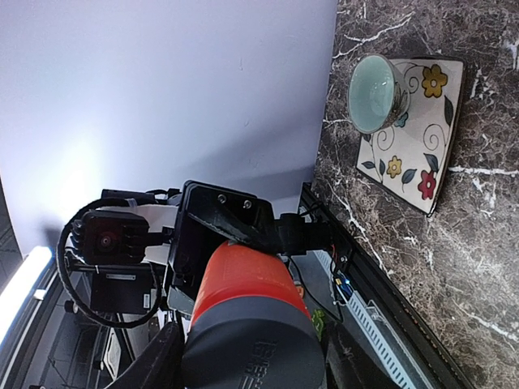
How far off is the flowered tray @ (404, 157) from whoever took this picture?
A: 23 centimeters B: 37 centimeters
B
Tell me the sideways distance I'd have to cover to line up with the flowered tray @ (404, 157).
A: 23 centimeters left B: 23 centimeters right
B
